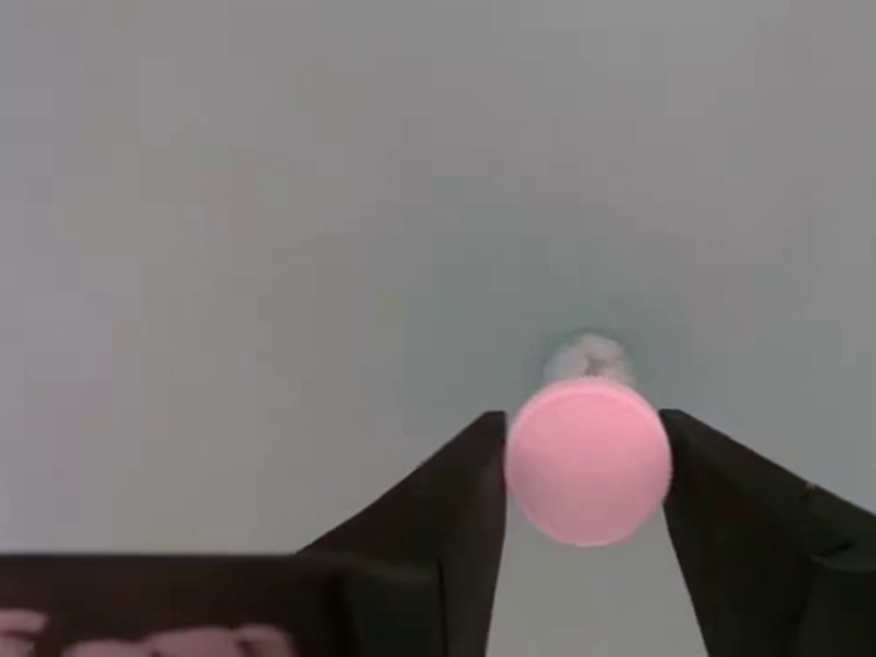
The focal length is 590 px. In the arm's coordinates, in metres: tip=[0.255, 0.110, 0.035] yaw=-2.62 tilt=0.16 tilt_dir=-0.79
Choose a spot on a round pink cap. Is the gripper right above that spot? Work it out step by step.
Round pink cap: at (586, 455)
Where the gripper would land: (580, 431)
Gap right in the picture ~ 0.000 m
Gap up in the picture ~ 0.004 m
Picture right, in the arm's axes = (cos(yaw), sin(yaw)) = (cos(-2.62), sin(-2.62)) = (-0.867, -0.498)
Picture up, in the arm's axes = (-sin(yaw), cos(yaw)) = (0.498, -0.867)
Move = gap right * picture right + gap up * picture up = 0.000 * (-0.867, -0.498) + 0.004 * (0.498, -0.867) = (0.002, -0.003) m
Goal = tip + move = (0.255, 0.110) + (0.002, -0.003) = (0.257, 0.107) m
Distance to move = sqrt(0.002**2 + (-0.003)**2) = 0.004 m
Lined up (within 0.02 m)? 0.004 < 0.02, so yes
